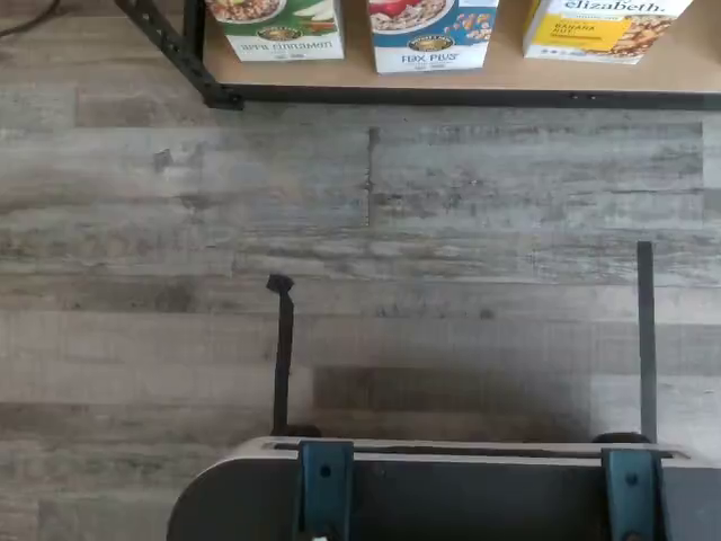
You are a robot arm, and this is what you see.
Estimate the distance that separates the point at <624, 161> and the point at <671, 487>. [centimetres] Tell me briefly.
46.3 cm or so.
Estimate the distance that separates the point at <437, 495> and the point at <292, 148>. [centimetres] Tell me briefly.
52.1 cm or so.
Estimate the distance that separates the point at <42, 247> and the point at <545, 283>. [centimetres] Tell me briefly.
67.1 cm or so.
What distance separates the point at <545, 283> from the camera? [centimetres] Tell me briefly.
That's 86.8 cm.
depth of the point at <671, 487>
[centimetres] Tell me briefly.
It's 54.0 cm away.
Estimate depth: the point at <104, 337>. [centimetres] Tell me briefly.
Maybe 91.2 cm.
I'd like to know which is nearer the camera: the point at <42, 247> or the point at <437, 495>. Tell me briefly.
The point at <437, 495>.
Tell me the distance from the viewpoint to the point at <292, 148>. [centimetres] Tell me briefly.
Maybe 90.2 cm.
